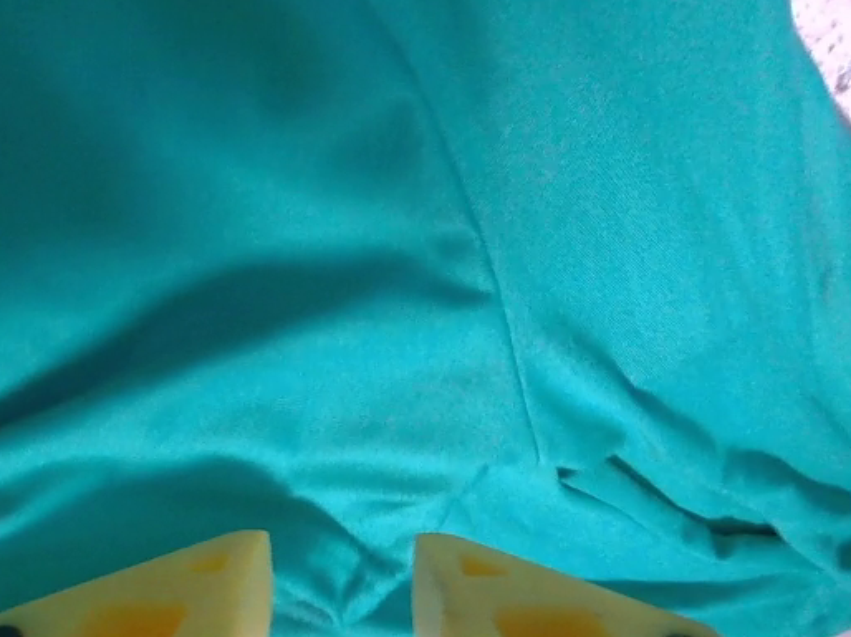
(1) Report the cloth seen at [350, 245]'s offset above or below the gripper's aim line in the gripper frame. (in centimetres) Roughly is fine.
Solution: 3 up
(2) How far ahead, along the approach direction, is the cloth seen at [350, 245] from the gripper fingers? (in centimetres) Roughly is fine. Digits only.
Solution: 6
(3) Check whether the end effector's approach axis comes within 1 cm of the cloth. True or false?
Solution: false
